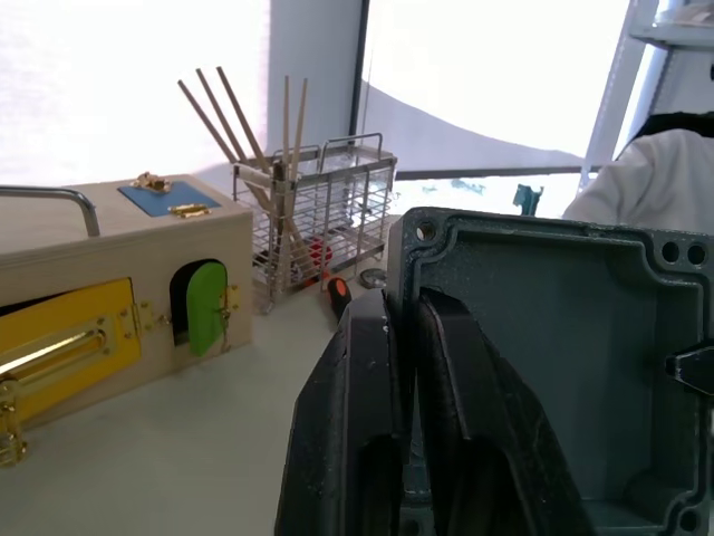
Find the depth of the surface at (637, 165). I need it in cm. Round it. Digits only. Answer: 76
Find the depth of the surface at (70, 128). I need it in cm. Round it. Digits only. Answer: 60
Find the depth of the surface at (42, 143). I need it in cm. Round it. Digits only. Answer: 58
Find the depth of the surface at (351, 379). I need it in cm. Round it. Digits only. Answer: 6
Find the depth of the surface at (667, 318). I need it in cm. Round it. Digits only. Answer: 12
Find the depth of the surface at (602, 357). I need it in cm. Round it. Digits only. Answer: 12
